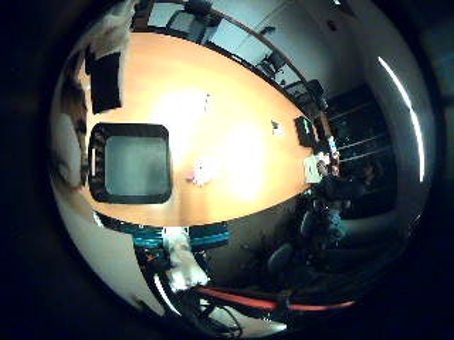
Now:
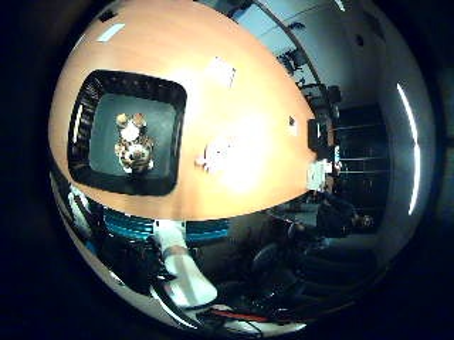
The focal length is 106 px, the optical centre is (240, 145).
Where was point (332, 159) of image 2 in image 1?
[328, 150]
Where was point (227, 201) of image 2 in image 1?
[220, 207]
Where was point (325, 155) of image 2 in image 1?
[319, 148]
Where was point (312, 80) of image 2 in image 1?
[295, 77]
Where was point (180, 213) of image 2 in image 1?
[181, 220]
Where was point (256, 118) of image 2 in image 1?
[235, 132]
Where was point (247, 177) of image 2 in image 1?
[235, 184]
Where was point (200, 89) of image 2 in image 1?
[181, 120]
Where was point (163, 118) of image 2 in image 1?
[157, 149]
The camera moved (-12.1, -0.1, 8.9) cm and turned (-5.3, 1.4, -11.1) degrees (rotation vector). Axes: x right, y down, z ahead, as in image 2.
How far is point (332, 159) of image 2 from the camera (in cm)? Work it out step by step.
In image 1: (328, 150)
Lens distortion: too large to triangulate
Depth ~ 129.8 cm
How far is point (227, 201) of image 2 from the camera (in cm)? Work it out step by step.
In image 1: (220, 207)
Lens distortion: too large to triangulate
Depth ~ 45.6 cm
